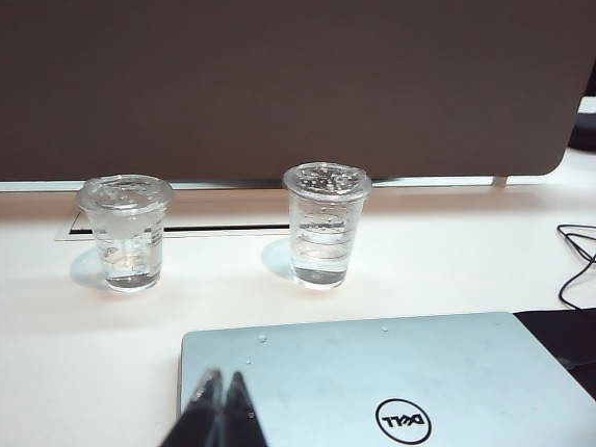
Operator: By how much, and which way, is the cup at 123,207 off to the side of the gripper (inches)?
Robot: left 5 in
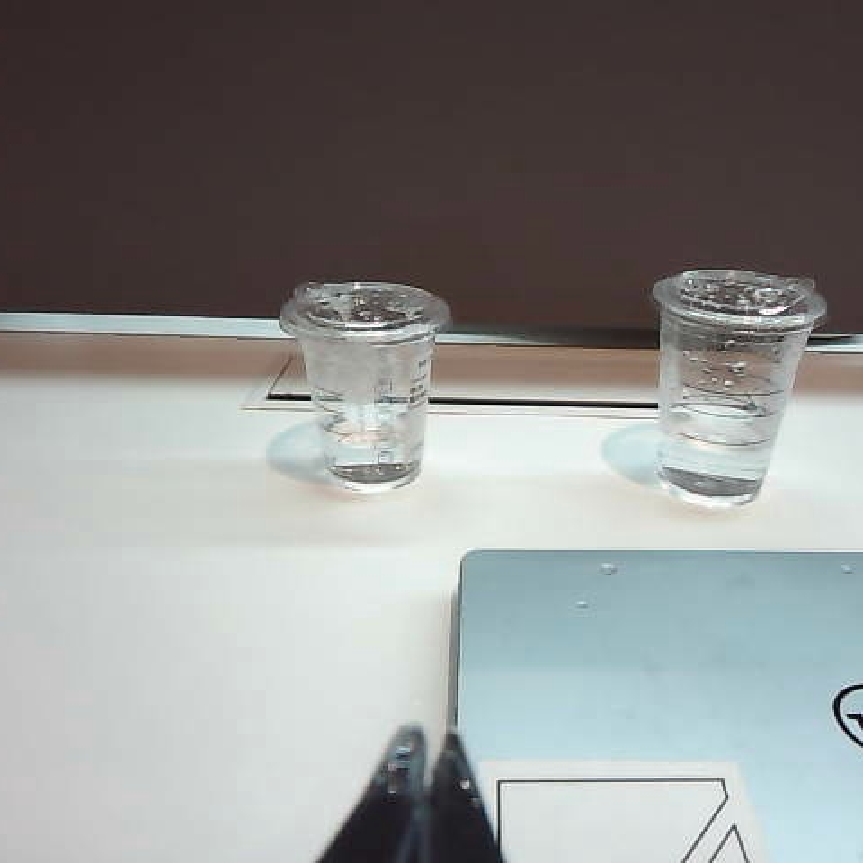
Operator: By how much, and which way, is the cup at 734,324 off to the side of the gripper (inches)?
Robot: right 5 in
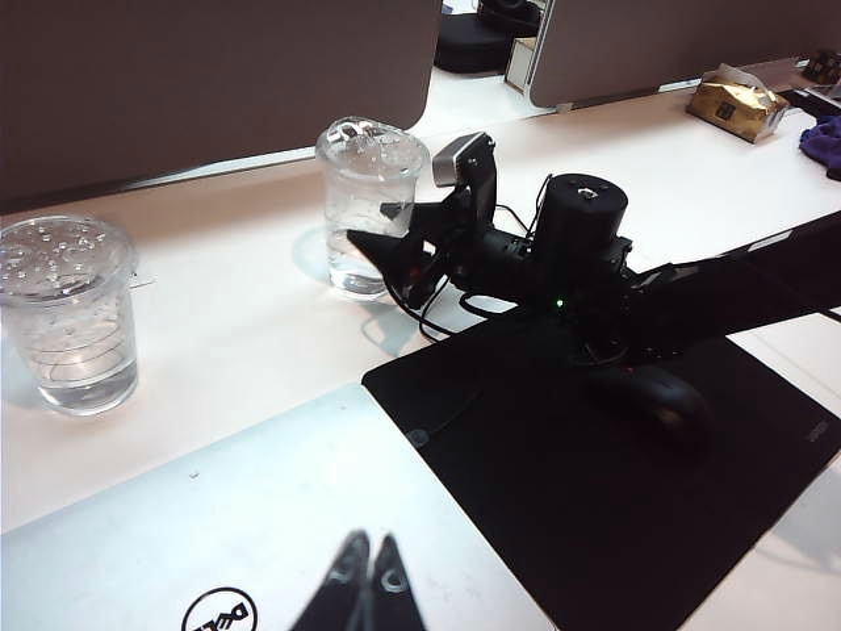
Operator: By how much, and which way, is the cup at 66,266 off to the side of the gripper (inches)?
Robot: left 9 in
